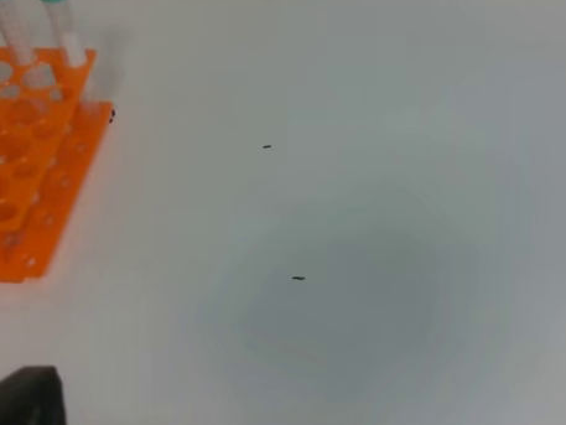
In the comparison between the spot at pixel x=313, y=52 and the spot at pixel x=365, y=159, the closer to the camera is the spot at pixel x=365, y=159.
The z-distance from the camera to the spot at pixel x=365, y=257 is 0.471 m.
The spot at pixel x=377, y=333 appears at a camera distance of 0.431 m.
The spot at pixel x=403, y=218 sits 0.490 m from the camera.
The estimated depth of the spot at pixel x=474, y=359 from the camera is 0.414 m.
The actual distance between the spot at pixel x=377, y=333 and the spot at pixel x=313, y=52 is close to 0.282 m.
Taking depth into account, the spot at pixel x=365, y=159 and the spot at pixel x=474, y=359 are 0.175 m apart.
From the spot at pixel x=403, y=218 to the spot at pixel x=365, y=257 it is 0.041 m.
